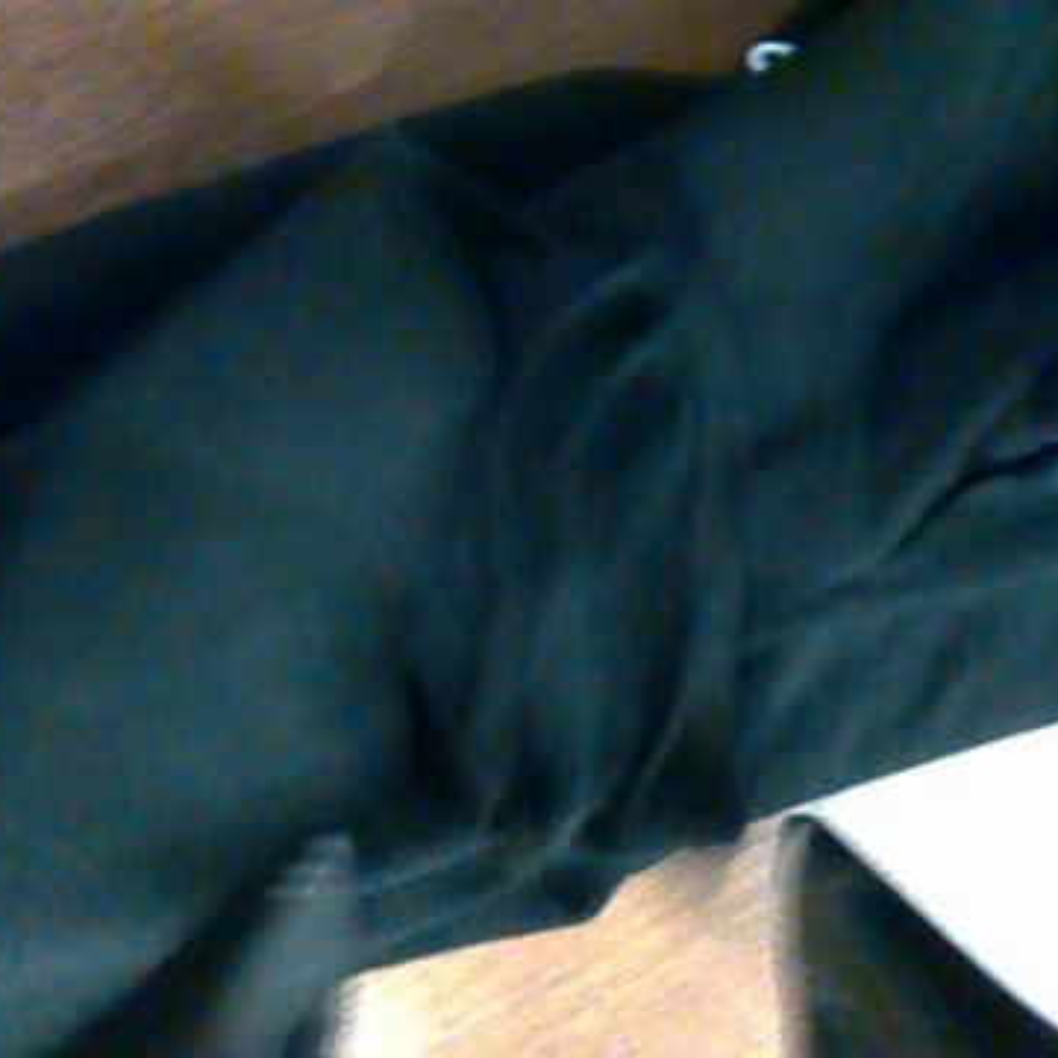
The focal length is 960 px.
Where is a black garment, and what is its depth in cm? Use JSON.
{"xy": [633, 454], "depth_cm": 18.4}
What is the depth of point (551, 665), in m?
0.192
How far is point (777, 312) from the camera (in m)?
0.186
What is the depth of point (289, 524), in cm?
15.8
